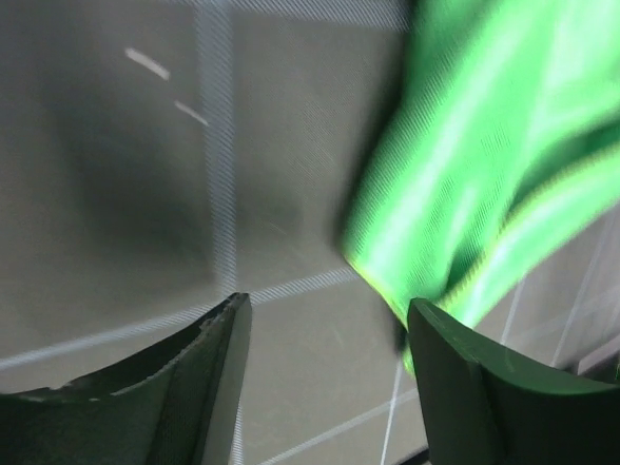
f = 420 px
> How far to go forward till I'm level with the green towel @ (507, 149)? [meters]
about 0.08 meters
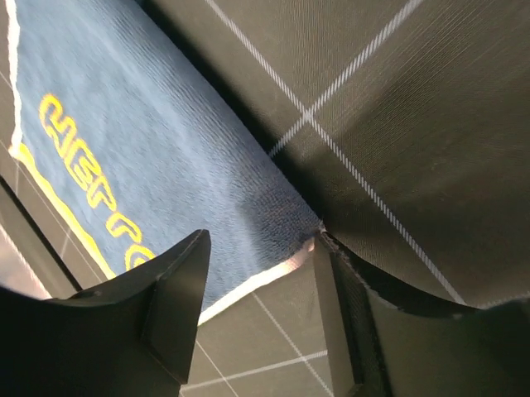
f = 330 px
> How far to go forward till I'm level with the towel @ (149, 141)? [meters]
about 0.07 meters
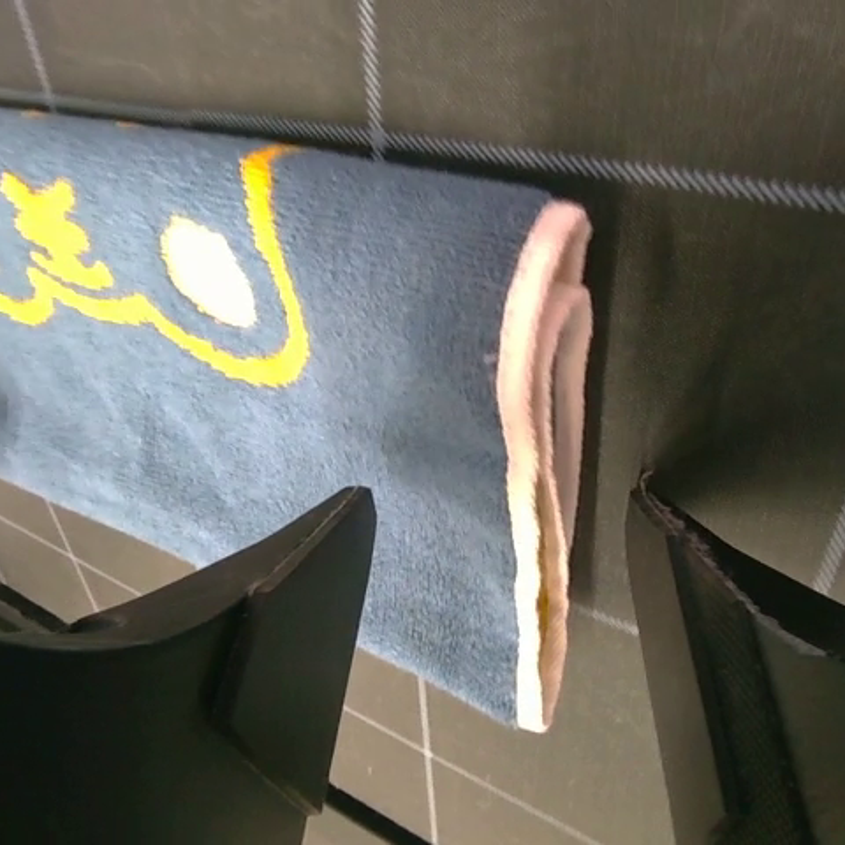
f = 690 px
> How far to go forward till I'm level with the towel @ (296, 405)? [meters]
about 0.02 meters
